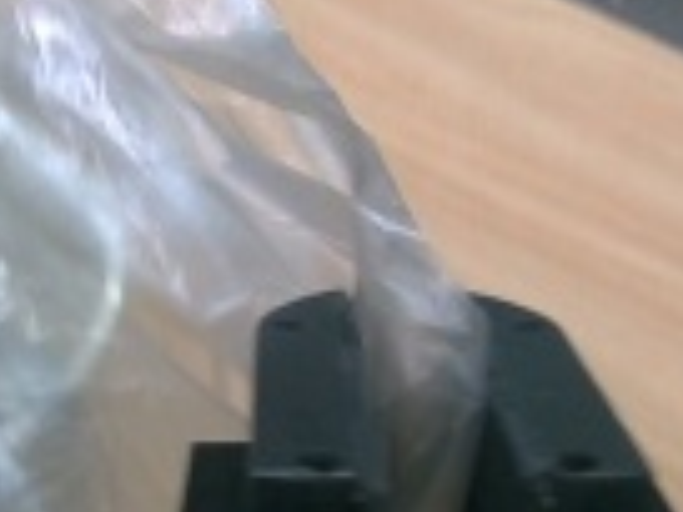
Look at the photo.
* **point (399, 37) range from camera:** 39.7 cm.
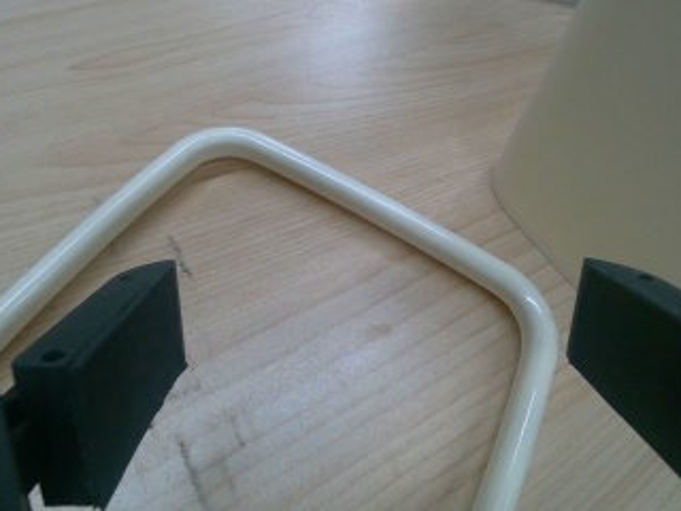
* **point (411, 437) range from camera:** 14.7 cm.
